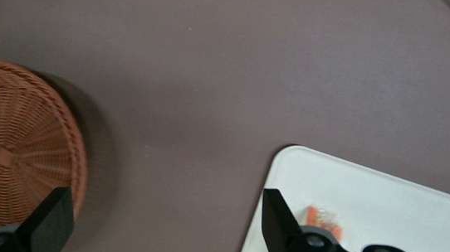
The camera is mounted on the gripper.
With the gripper as reference, the reddish-brown wicker basket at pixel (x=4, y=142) sits to the left.
